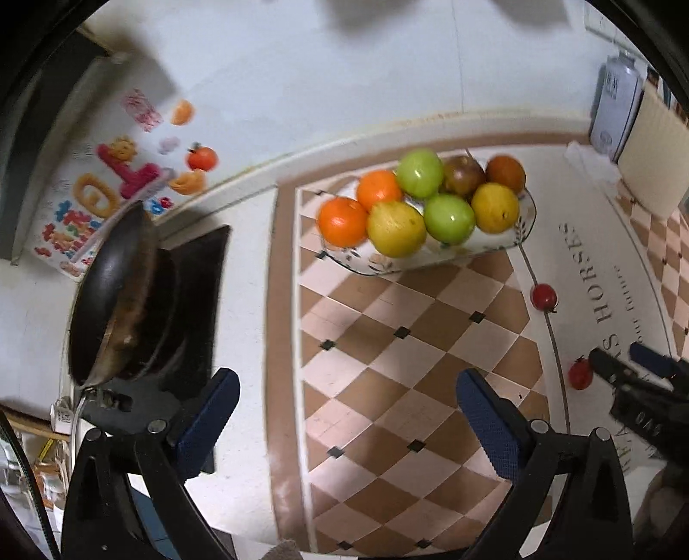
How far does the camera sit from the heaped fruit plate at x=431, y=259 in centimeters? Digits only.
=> 27.4
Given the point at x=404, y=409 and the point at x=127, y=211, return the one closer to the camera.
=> point at x=404, y=409
